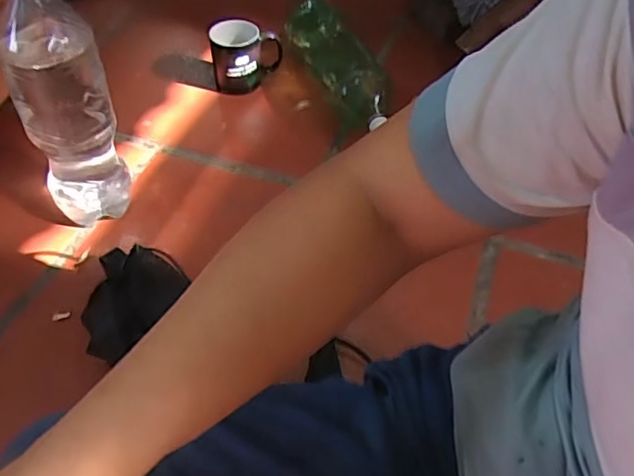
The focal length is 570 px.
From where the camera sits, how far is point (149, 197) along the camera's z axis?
794 mm

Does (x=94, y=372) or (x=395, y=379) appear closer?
(x=395, y=379)

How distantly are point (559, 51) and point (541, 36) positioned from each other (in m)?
0.01

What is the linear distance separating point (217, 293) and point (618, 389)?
0.570 ft

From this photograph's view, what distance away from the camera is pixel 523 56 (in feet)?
0.76

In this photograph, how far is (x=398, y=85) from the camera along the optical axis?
923mm

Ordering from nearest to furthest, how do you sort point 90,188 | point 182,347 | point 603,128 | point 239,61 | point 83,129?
point 603,128, point 182,347, point 83,129, point 90,188, point 239,61

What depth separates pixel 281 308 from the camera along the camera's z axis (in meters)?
0.27

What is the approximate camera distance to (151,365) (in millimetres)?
256

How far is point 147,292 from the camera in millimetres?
637

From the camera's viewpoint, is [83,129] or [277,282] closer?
[277,282]

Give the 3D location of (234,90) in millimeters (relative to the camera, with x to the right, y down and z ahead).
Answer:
(-138, -245, 943)

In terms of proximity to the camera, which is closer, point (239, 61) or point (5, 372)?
point (5, 372)

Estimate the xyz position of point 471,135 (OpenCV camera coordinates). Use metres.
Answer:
(0.065, -0.043, 0.241)

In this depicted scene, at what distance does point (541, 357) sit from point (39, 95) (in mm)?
551

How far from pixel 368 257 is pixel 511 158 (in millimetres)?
86

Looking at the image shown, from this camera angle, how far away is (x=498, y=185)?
0.794ft

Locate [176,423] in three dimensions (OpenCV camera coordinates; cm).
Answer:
(-6.1, 8.1, 25.0)

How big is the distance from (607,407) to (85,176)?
2.122 feet

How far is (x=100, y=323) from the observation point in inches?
24.26

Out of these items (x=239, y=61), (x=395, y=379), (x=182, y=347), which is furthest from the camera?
(x=239, y=61)

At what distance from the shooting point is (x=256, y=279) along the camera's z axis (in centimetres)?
26.7

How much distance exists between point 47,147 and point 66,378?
0.26 meters
